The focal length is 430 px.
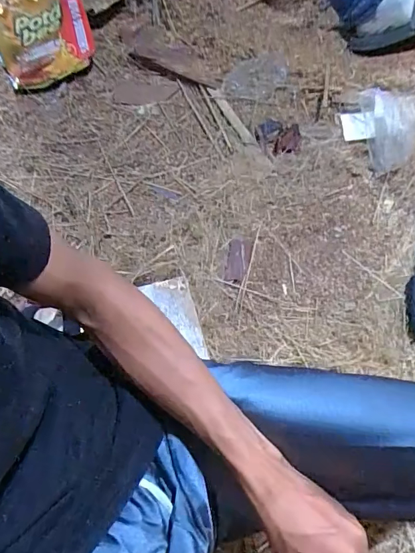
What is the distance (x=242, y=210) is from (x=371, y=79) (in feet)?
1.48

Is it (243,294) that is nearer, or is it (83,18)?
(243,294)

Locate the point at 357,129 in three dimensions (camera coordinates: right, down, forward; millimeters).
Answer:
(331, -326, 979)

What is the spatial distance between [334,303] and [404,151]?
36.9 cm

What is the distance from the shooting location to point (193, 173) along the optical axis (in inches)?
37.55

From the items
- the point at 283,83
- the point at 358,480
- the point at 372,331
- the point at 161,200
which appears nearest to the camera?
the point at 358,480

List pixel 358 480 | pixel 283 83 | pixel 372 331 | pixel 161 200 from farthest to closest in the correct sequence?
pixel 283 83
pixel 161 200
pixel 372 331
pixel 358 480

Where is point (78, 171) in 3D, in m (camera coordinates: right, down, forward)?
(-0.279, -0.225, 0.929)

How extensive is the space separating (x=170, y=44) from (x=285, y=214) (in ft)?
1.60

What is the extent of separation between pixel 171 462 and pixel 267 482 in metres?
0.10

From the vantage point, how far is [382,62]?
3.413ft

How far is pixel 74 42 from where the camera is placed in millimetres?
1002

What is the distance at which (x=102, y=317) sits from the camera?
0.39 m

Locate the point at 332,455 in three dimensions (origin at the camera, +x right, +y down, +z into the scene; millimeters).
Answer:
(108, 155, 373)

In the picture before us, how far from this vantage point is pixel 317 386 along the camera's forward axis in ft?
1.33

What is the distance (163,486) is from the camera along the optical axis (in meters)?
0.41

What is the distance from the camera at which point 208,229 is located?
89.4cm

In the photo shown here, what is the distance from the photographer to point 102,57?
1055 millimetres

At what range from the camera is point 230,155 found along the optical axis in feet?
3.16

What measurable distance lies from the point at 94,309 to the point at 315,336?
525 millimetres

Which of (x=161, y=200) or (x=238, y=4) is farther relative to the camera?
(x=238, y=4)

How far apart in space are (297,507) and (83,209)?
0.72 m

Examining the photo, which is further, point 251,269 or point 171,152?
point 171,152
